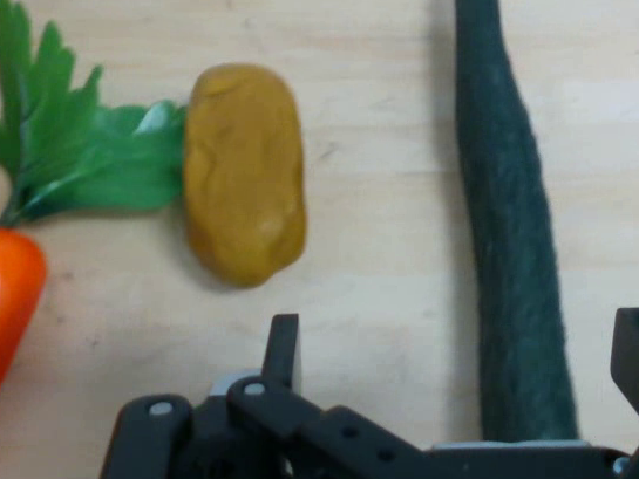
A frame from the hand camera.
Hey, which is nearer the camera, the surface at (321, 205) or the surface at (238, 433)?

The surface at (238, 433).

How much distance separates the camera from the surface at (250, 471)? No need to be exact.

0.13 m.

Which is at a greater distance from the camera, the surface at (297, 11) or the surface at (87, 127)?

The surface at (297, 11).

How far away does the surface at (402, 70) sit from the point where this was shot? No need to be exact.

0.36 m.

